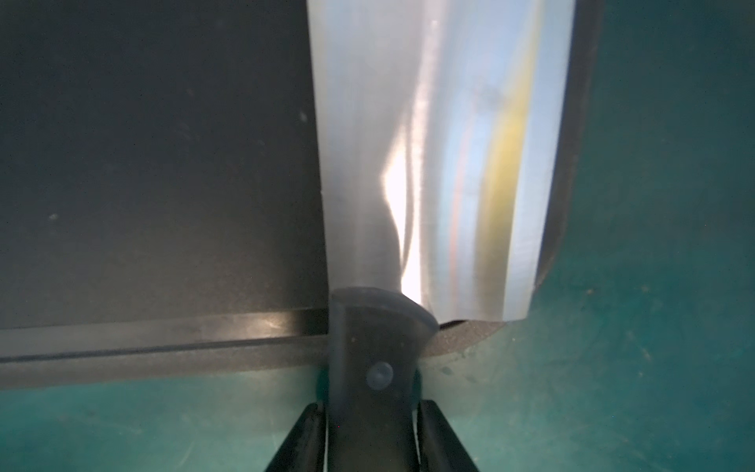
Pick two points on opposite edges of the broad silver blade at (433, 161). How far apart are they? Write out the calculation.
Actual size ≈ 6.5 cm
Opposite edges: (320, 161), (553, 161)
Size in the image = 553 - 320 = 233 px
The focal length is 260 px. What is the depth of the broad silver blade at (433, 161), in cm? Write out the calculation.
Depth = focal length * actual size / size in the image = 260 * 6.5 / 233 = 7.3 cm
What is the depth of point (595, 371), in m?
0.10
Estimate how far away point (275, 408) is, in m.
0.10
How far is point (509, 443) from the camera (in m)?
0.11
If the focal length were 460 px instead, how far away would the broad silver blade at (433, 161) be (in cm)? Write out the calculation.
Depth = focal length * actual size / size in the image = 460 * 6.5 / 233 = 12.8 cm
